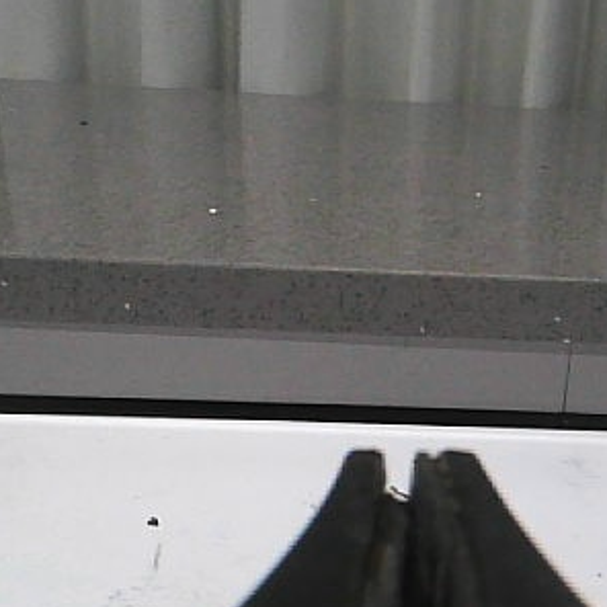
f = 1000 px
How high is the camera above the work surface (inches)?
approximately 11 inches

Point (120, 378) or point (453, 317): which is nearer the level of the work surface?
point (120, 378)

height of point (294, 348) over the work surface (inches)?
approximately 2 inches

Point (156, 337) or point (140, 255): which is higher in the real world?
point (140, 255)

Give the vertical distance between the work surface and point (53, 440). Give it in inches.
approximately 0 inches

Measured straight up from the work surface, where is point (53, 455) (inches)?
approximately 0 inches

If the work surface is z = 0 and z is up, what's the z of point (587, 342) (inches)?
approximately 2 inches

